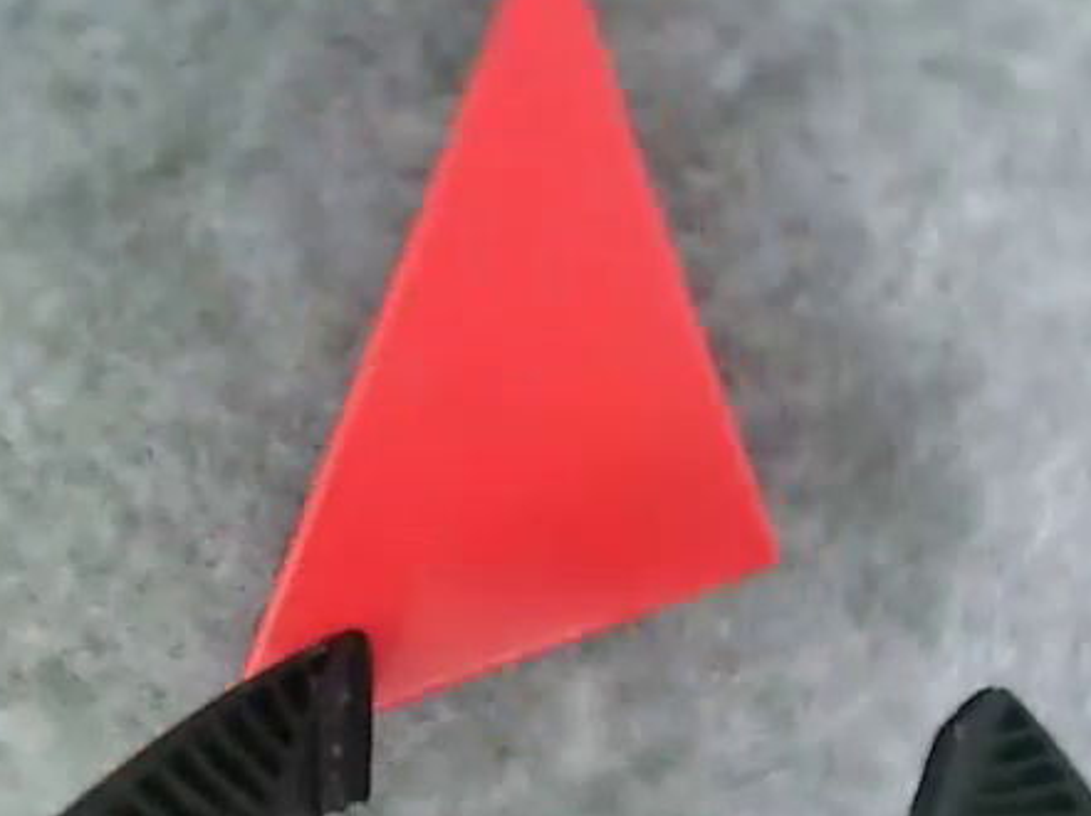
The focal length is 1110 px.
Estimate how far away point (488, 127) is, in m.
0.107
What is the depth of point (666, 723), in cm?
13.2
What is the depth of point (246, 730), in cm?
10.5
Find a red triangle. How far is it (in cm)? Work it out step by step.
Location: (535, 478)
Edges: (390, 290), (730, 419)
Span in the image = sqrt((730 - 390)^2 + (419 - 290)^2) = 364 px
Physical span ≈ 3.7 cm
Distance = focal length * physical span / span in the image = 1110 * 3.7 / 364 = 11.3 cm
